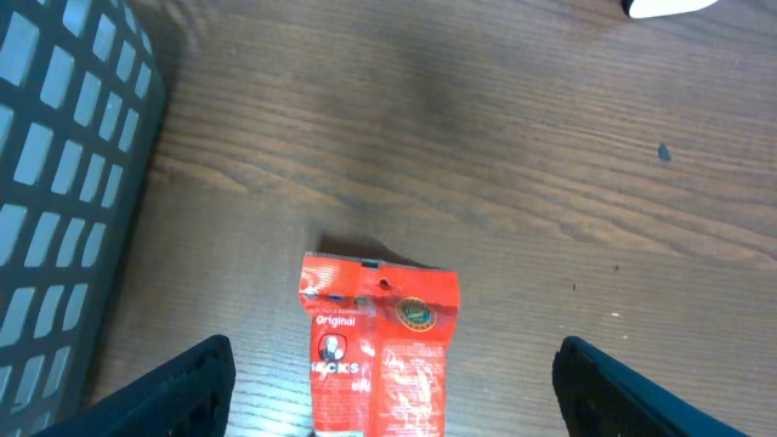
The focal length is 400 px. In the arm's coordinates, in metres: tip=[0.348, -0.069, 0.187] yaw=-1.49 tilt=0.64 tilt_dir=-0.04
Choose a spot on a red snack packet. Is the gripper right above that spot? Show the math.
Red snack packet: at (381, 305)
Where the gripper would land: (365, 316)
Error right in the image: about 0.011 m
Error up in the image: about 0.007 m
Image right, in the arm's axes = (cos(yaw), sin(yaw)) = (cos(-1.49), sin(-1.49)) = (0.081, -0.997)
Image up, in the arm's axes = (-sin(yaw), cos(yaw)) = (0.997, 0.081)
Move = error right * image right + error up * image up = 0.011 * (0.081, -0.997) + 0.007 * (0.997, 0.081) = (0.008, -0.010) m
Goal = tip + move = (0.348, -0.069) + (0.008, -0.010) = (0.356, -0.079) m
Distance to move = sqrt(0.008^2 + (-0.010)^2) = 0.013 m
Lined up (within 0.02 m)? 0.013 < 0.02, so yes
